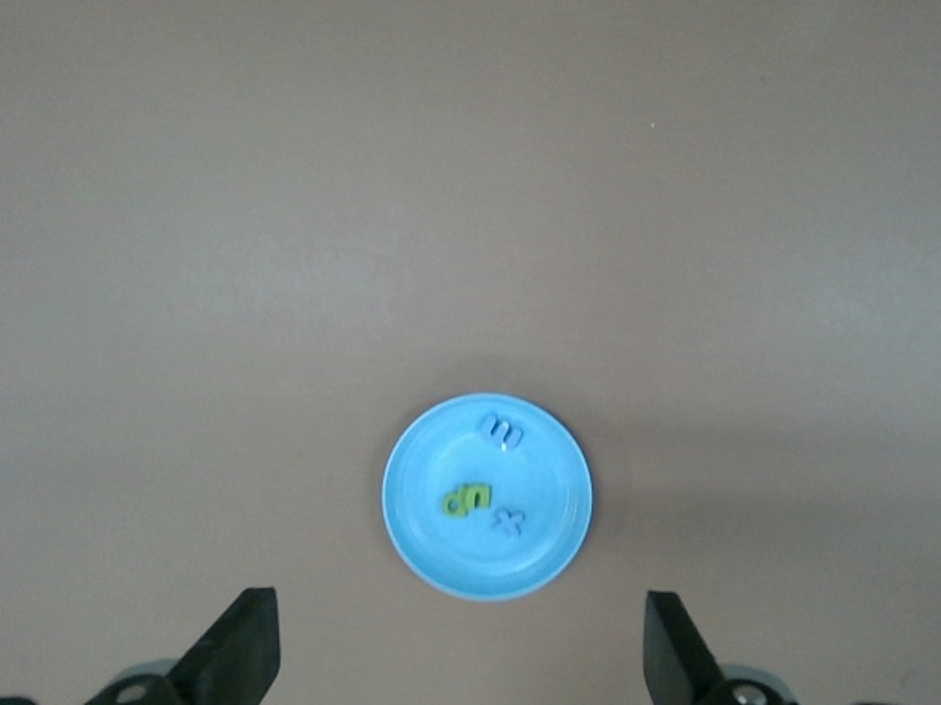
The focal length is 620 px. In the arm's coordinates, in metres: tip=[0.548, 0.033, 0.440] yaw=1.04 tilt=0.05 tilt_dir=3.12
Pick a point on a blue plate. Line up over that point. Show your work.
Blue plate: pixel (542, 465)
Going straight down, the gripper lands at: (503, 437)
Error right in the image ≈ 0.038 m
Error up in the image ≈ -0.029 m
Image right, in the arm's axes = (cos(yaw), sin(yaw)) = (cos(1.04), sin(1.04)) = (0.506, 0.862)
Image up, in the arm's axes = (-sin(yaw), cos(yaw)) = (-0.862, 0.506)
Move = error right × image right + error up × image up = 0.038 × (0.506, 0.862) + (-0.029) × (-0.862, 0.506) = (0.044, 0.018) m
New position = tip + move = (0.548, 0.033) + (0.044, 0.018) = (0.592, 0.051) m
Length of the move = √(0.044² + 0.018²) = 0.048 m
Lined up already (within 0.02 m)? 0.048 ≥ 0.02, so no
